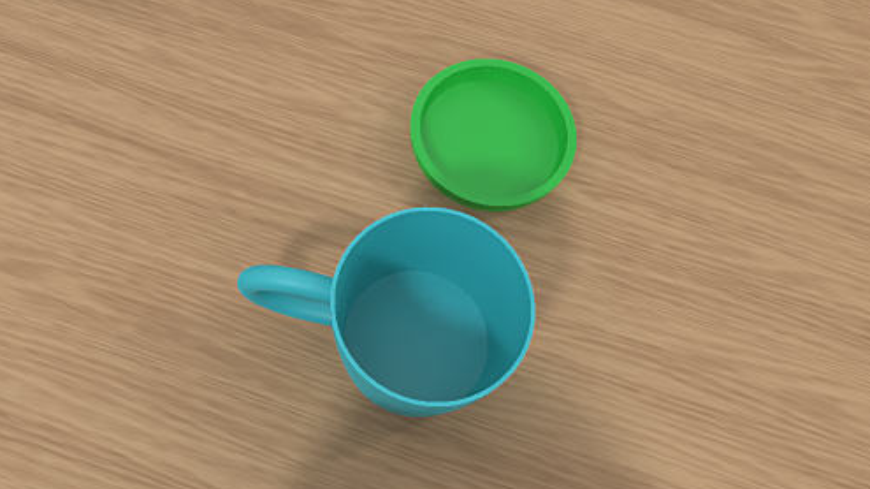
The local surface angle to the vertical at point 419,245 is 6°.
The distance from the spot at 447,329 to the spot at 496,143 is 10 cm.
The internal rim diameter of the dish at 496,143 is 7 cm.
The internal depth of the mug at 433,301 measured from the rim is 6 cm.
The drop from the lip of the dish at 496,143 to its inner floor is 1 cm.
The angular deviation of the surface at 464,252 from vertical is 5°.
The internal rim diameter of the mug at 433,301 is 7 cm.
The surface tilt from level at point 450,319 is 0°.
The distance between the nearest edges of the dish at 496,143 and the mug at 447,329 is 3 cm.
